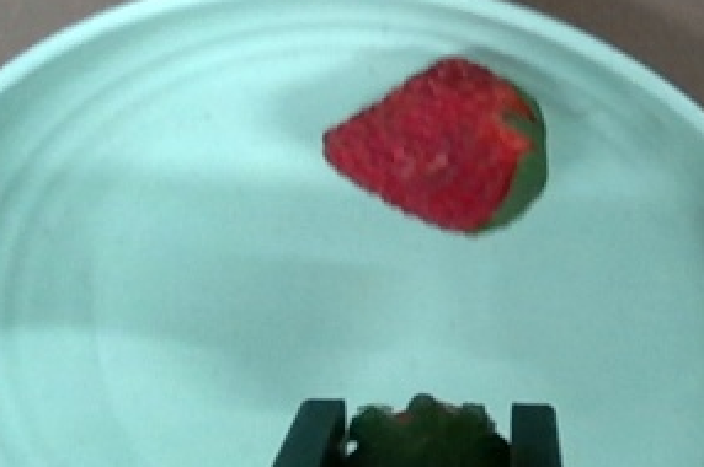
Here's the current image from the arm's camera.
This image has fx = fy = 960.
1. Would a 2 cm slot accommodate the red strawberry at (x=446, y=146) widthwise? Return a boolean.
false
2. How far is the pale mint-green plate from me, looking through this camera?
20.1 cm
